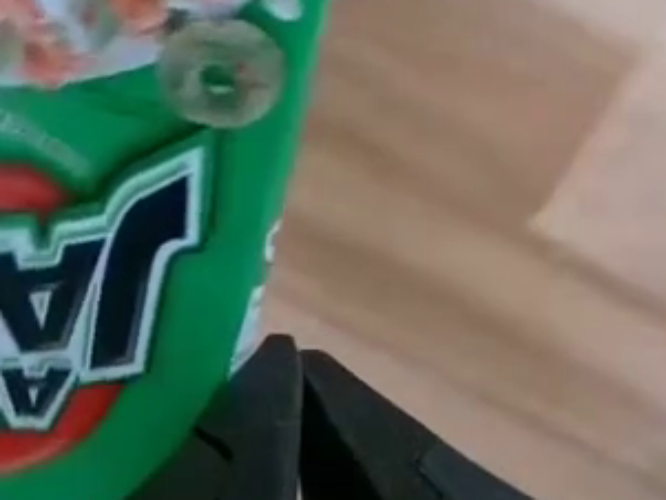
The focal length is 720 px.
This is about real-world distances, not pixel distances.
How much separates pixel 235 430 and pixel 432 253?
0.217 ft

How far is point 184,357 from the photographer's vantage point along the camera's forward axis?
9.1cm

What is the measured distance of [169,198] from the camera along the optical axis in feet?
0.287

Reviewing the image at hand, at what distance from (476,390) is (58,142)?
9.0 centimetres

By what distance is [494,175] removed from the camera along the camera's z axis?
13.1 cm

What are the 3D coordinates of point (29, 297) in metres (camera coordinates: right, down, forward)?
(-0.038, 0.006, 0.086)

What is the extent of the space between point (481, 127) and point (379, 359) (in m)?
0.045

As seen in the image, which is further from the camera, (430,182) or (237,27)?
(430,182)

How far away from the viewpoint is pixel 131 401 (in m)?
0.090

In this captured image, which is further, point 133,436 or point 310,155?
point 310,155

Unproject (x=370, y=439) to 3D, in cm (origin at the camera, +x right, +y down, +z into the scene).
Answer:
(0.4, 2.0, 7.6)

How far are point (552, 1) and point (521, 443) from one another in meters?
0.080

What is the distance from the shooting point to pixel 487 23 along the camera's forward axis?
0.126m

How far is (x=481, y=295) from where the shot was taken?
5.31 inches

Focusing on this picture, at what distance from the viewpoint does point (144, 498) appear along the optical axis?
6.1 cm

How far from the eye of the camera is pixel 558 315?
0.450 feet

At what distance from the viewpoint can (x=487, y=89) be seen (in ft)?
0.420

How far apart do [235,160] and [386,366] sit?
61 mm

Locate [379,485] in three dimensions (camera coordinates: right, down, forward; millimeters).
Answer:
(4, 21, 66)

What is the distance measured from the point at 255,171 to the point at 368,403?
0.031 m

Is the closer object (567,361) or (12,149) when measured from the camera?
(12,149)
